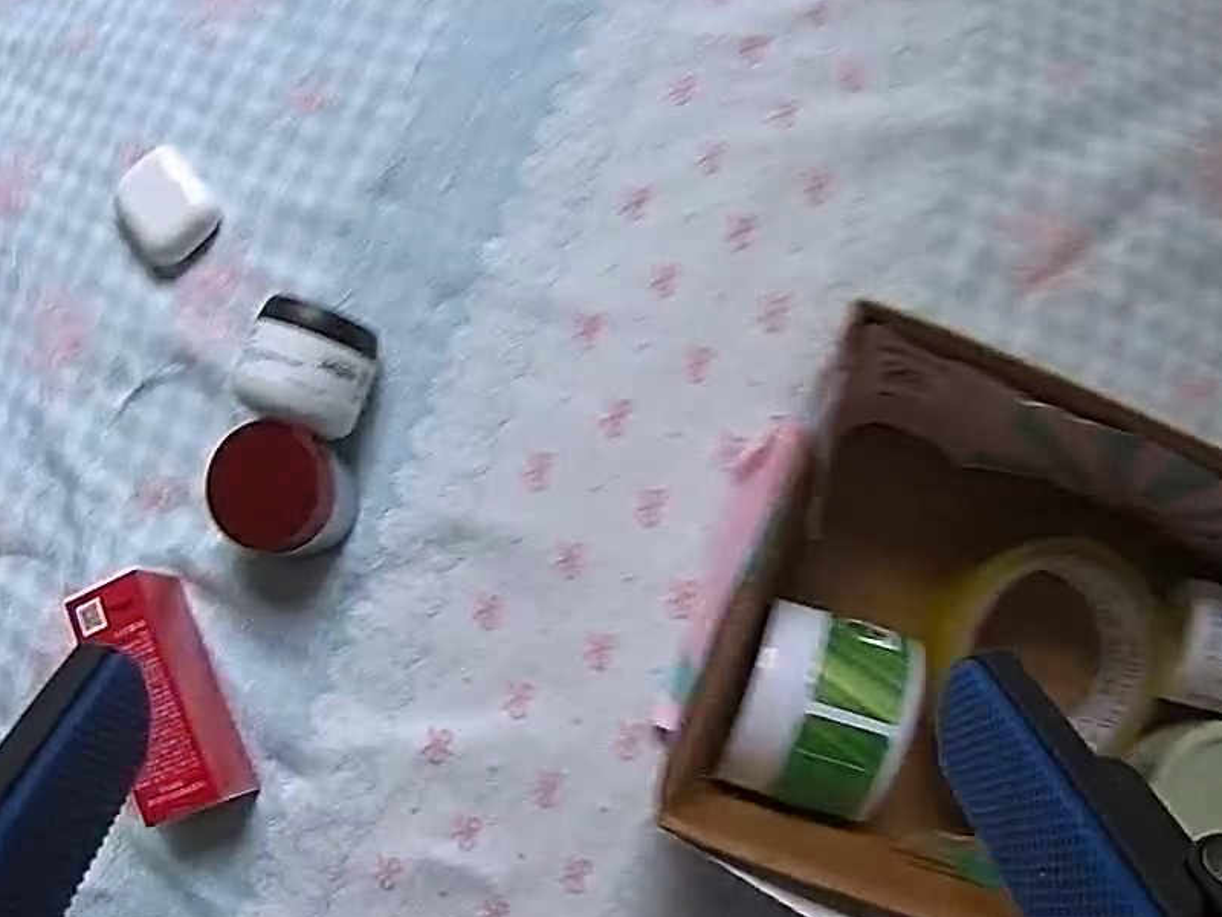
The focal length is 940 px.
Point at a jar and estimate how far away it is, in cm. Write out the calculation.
Position in the image: (309, 364)
Edge pixels: (246, 341), (369, 391)
Apparent size = √((369 − 246)² + (391 − 341)²) = 133 px
Real size ≈ 5.4 cm
Depth = focal length × real size ÷ apparent size = 940 × 5.4 ÷ 133 = 38.2 cm
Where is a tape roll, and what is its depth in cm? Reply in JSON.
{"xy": [1099, 682], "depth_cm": 31.3}
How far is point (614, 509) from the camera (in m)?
0.374
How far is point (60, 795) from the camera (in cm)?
8.5
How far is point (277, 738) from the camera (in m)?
0.371
